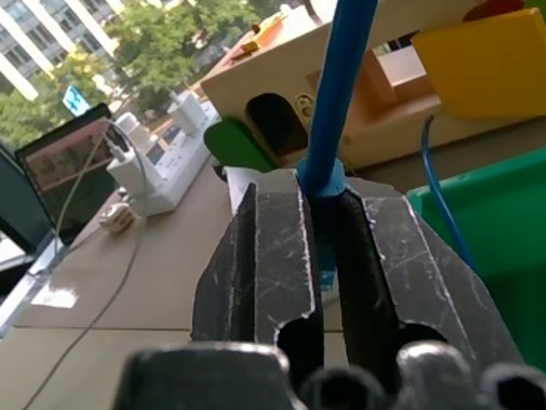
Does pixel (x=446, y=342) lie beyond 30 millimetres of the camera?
yes
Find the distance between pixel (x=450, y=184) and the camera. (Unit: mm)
351 millimetres
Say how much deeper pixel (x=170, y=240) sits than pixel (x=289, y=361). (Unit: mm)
633 millimetres
